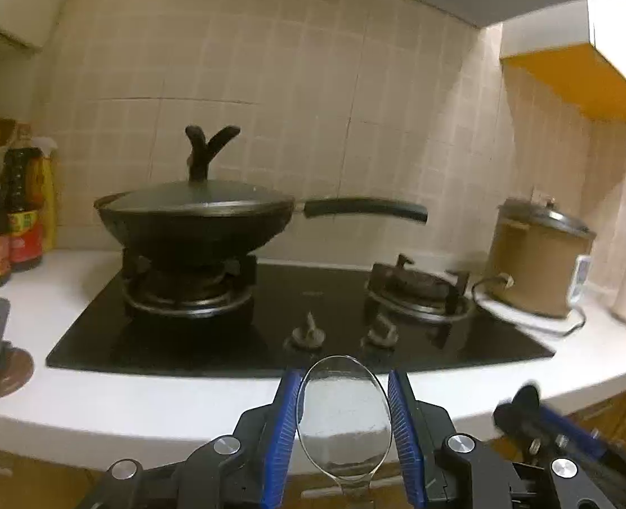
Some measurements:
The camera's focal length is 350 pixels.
Query: Tell me the distance between the camera and the spot at column 603, row 287.
A) 44cm
B) 21cm
C) 91cm
D) 189cm
Result: C
Query: Looking from the camera, how much further away is the spot at column 550, row 31 than the spot at column 124, row 347?
A) 14cm
B) 27cm
Result: B
Query: hey which is further back, the spot at column 287, row 401 or the spot at column 92, row 392
A) the spot at column 287, row 401
B) the spot at column 92, row 392
Result: B
Query: At what distance from the camera does the spot at column 372, row 111 appear?
A) 173cm
B) 36cm
C) 79cm
D) 17cm
Result: C
